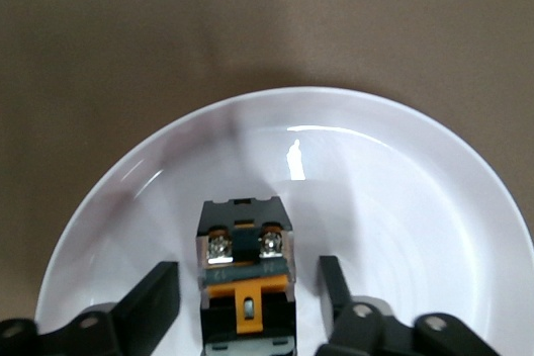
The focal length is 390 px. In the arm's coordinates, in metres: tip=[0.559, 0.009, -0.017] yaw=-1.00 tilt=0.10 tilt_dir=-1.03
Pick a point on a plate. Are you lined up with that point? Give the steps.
Plate: pixel (382, 190)
Spot straight below the gripper: (245, 273)
Gap right in the image ≈ 0.053 m
Gap up in the image ≈ 0.038 m
Image right, in the arm's axes = (cos(yaw), sin(yaw)) = (cos(-1.00), sin(-1.00)) = (0.540, -0.841)
Image up, in the arm's axes = (-sin(yaw), cos(yaw)) = (0.841, 0.540)
Move = gap right * image right + gap up * image up = 0.053 * (0.540, -0.841) + 0.038 * (0.841, 0.540) = (0.061, -0.024) m
New position = tip + move = (0.559, 0.009) + (0.061, -0.024) = (0.620, -0.015) m
Distance to move = sqrt(0.061^2 + (-0.024)^2) = 0.066 m
Lined up (within 0.02 m)? 0.066 >= 0.02, so no
